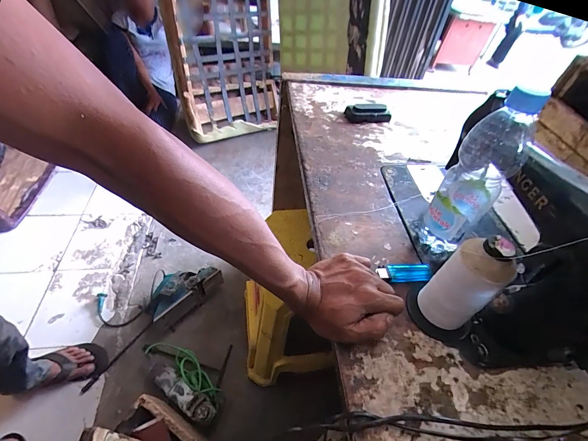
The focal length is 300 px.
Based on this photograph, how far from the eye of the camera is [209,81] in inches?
59.95

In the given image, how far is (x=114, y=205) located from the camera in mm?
1332

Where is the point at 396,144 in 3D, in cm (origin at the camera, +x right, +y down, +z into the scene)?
(22.0, -16.3, 64.4)

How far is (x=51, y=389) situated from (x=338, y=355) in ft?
3.236

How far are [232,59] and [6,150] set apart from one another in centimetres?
116.0

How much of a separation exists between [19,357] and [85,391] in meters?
0.240

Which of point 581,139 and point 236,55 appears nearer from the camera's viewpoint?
point 581,139

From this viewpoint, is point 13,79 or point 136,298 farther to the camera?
point 136,298

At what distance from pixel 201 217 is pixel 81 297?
111.1 cm

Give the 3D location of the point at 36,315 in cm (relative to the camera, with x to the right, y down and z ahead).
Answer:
(-88.5, 32.6, 103.1)

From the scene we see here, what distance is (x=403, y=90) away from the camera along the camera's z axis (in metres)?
0.817

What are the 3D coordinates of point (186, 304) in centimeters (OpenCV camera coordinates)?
(-37.1, 29.1, 103.8)

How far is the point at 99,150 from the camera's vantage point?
20.2cm

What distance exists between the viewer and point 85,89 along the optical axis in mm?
190

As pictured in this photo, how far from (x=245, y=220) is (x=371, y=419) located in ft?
0.751

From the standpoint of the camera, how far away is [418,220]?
0.495 m

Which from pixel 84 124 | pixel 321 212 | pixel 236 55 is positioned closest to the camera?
pixel 84 124

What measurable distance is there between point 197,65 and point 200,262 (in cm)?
95.9

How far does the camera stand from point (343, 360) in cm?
33.4

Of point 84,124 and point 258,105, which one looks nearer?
point 84,124

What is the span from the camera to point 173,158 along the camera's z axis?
8.88 inches

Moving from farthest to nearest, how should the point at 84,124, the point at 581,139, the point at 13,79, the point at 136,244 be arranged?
1. the point at 136,244
2. the point at 581,139
3. the point at 84,124
4. the point at 13,79

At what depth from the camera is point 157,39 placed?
5.262 ft
